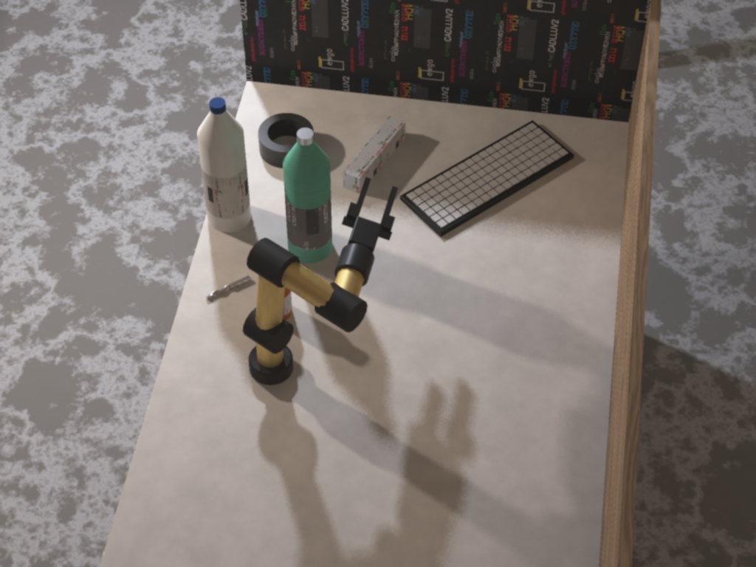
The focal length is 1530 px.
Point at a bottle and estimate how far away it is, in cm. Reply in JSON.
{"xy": [308, 199], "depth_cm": 284.4}
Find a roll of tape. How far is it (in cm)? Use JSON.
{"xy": [276, 131], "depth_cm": 318.8}
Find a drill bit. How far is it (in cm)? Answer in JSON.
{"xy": [229, 286], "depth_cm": 293.4}
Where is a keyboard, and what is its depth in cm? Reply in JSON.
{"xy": [486, 178], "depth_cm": 310.9}
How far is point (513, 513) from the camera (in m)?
2.62
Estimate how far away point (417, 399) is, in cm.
277.7
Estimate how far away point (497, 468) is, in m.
2.68
